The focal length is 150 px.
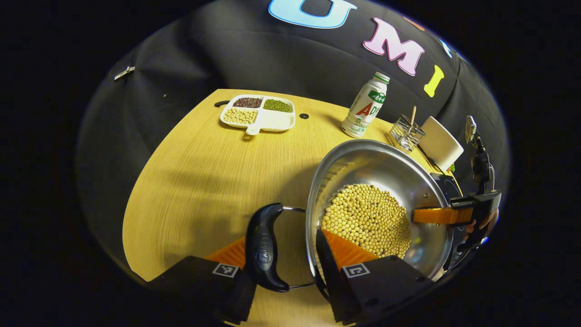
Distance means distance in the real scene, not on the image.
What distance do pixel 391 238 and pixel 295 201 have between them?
164 mm

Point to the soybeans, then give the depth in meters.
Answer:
(367, 218), 0.178 meters

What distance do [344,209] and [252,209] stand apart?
12.3 centimetres

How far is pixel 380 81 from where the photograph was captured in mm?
224

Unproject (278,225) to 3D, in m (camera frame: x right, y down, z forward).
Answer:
(-0.015, 0.081, 0.163)

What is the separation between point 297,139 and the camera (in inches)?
11.16

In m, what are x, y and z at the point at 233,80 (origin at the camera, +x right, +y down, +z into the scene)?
(-0.207, -0.354, 0.412)

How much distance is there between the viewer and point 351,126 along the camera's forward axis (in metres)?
0.331

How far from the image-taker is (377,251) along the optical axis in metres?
0.136

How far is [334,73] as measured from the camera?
1.477 ft

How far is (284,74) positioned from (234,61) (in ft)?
0.656

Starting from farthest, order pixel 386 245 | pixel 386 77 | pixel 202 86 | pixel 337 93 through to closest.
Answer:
1. pixel 337 93
2. pixel 202 86
3. pixel 386 77
4. pixel 386 245

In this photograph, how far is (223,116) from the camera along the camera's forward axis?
0.260 metres

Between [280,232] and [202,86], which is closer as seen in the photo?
[280,232]

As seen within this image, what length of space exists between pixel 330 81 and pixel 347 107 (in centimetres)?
16.8

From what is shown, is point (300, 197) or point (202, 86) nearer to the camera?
point (300, 197)

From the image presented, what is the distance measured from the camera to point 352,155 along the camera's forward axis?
0.564 ft

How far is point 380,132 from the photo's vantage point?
0.423m

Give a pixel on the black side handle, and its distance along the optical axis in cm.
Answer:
(263, 248), 7.9 cm
